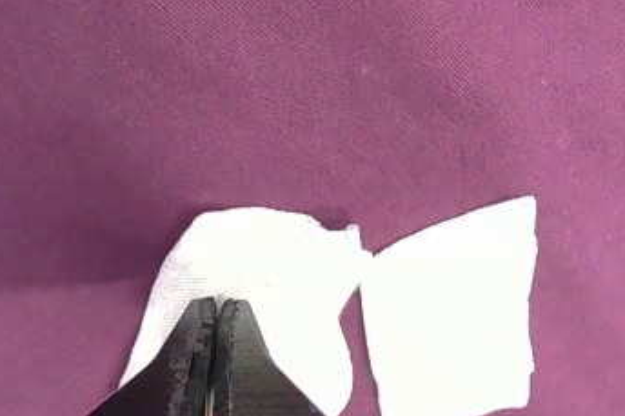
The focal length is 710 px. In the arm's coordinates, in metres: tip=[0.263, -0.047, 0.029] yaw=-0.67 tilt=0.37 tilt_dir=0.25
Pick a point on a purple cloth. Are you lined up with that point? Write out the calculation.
Purple cloth: at (19, 8)
Spot straight below the gripper: (211, 269)
Error right in the picture ≈ -0.032 m
Error up in the picture ≈ 0.061 m
Picture right, in the arm's axes = (cos(yaw), sin(yaw)) = (cos(-0.67), sin(-0.67)) = (0.784, -0.621)
Picture up, in the arm's axes = (-sin(yaw), cos(yaw)) = (0.621, 0.784)
Move = error right × picture right + error up × picture up = -0.032 × (0.784, -0.621) + 0.061 × (0.621, 0.784) = (0.013, 0.068) m
Target = tip + move = (0.263, -0.047) + (0.013, 0.068) = (0.276, 0.021) m
Distance to move = √(0.013² + 0.068²) = 0.069 m
Lined up (within 0.02 m)? 0.069 ≥ 0.02, so no
